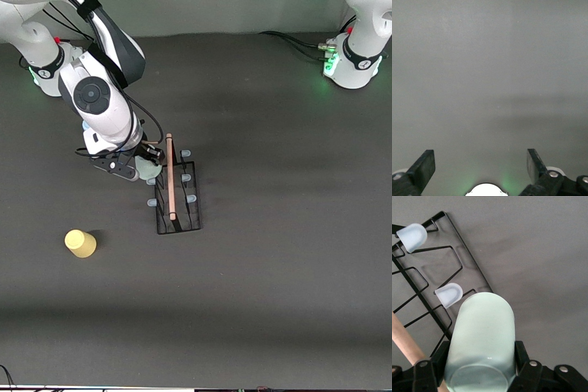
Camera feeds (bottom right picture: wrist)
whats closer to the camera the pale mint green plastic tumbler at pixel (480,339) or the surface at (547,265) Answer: the pale mint green plastic tumbler at pixel (480,339)
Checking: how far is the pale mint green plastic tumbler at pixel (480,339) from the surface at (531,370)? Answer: 43 mm
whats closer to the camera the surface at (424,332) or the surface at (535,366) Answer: the surface at (535,366)
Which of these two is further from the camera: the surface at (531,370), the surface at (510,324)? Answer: the surface at (510,324)
